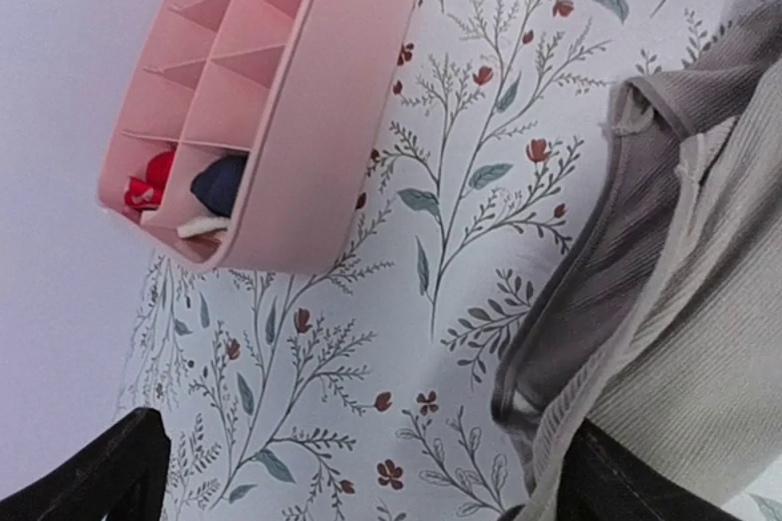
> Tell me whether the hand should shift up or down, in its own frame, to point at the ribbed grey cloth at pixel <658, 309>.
up
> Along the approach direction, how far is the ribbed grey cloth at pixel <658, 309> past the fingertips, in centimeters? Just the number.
1.5
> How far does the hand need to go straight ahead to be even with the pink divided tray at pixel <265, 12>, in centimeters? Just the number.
26.9
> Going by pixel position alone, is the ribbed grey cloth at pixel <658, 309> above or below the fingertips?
above
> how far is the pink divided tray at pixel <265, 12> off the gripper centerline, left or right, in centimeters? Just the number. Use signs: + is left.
6.3
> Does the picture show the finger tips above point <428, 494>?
yes
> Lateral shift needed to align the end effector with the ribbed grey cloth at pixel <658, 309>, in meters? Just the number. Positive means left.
-0.080
